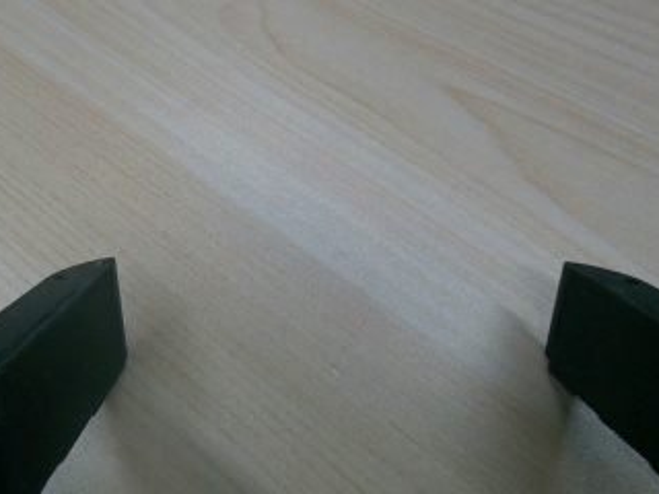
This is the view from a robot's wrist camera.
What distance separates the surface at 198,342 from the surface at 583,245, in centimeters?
9.5 cm

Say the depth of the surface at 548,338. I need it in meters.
0.100 m

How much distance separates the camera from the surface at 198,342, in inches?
3.8 in

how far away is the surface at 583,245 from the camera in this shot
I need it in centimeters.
11.5 cm

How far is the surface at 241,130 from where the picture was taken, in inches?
4.9 in

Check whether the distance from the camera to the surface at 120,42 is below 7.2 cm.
No

